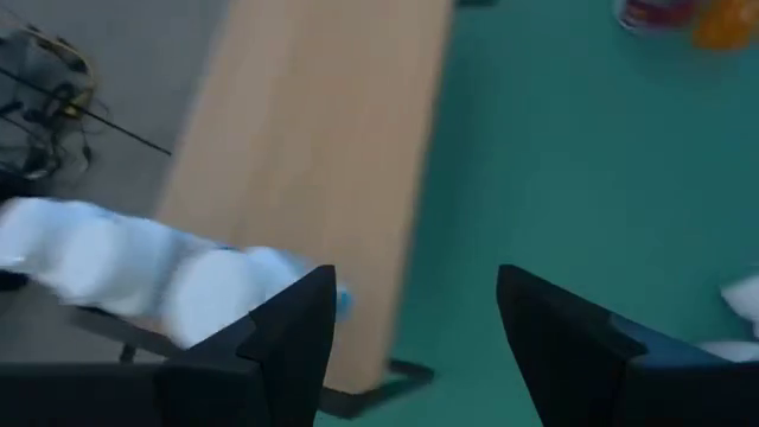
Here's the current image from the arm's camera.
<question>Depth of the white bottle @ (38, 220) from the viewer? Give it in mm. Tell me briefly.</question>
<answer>195 mm or so.</answer>
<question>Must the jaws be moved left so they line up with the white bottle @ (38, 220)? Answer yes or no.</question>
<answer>Yes.</answer>
